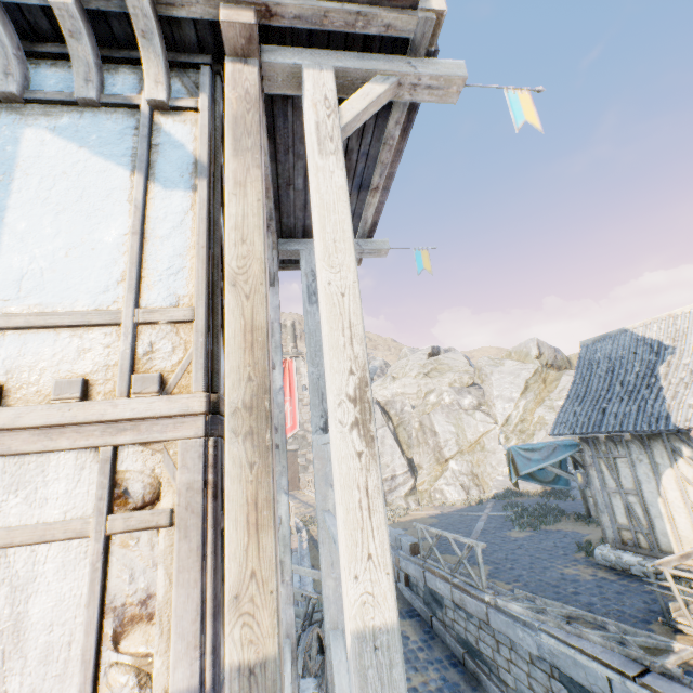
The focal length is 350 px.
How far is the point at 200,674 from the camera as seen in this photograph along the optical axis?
5.67 feet

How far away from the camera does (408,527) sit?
15484mm

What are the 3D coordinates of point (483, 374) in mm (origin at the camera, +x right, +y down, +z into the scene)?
(14429, 2909, 36500)

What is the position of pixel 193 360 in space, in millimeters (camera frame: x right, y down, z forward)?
(-975, 86, 2205)

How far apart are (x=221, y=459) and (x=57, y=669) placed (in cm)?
117

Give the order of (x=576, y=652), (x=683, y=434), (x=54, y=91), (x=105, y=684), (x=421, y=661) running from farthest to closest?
(x=421, y=661) > (x=683, y=434) > (x=576, y=652) > (x=54, y=91) > (x=105, y=684)

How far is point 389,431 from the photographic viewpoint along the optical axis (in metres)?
37.5

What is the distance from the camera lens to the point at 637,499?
881 cm

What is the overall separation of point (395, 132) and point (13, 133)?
329 cm

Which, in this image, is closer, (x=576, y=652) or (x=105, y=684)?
(x=105, y=684)

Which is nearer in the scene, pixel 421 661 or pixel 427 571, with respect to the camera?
pixel 421 661

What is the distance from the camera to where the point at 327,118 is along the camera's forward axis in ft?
8.83

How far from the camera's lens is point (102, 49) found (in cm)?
276

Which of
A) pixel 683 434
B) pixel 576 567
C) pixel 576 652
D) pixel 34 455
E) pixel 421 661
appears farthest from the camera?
pixel 576 567

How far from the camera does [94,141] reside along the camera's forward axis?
2568 millimetres

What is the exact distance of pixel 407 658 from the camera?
8719 millimetres

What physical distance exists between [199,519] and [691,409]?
10.2 metres

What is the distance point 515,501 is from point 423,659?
12346mm

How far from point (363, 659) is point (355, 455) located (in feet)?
3.15

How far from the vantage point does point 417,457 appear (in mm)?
35531

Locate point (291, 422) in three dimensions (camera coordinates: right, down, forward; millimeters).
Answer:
(-5671, 7917, 35938)

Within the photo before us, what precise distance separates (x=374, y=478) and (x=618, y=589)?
31.8 ft

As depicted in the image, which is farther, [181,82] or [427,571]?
[427,571]
